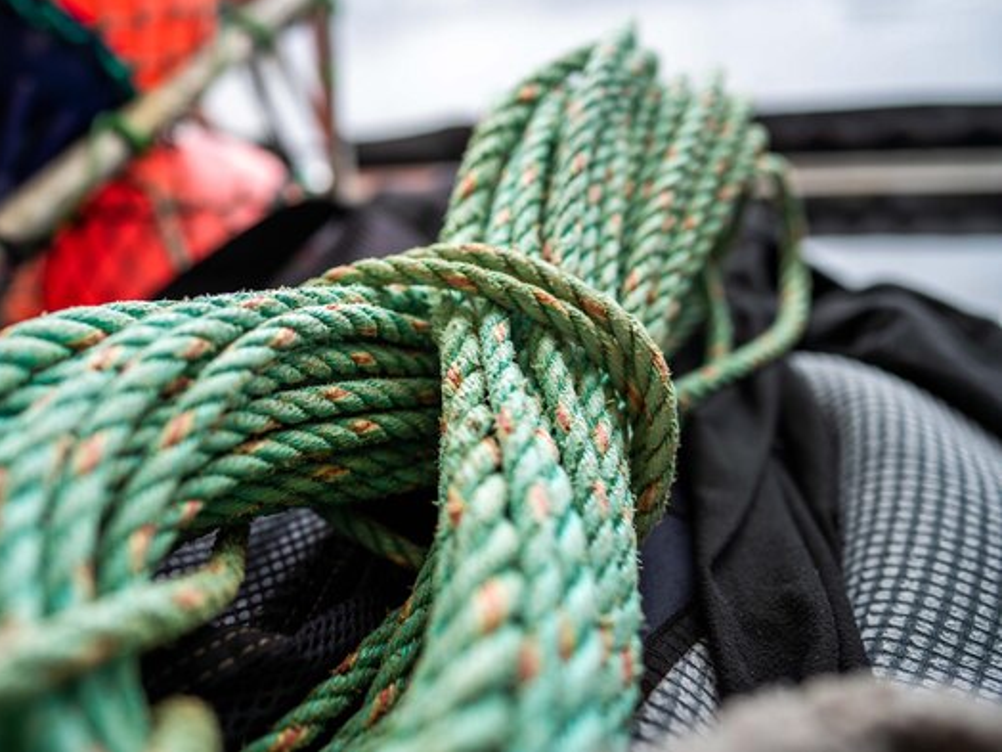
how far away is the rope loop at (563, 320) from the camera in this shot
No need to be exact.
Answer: 42 centimeters
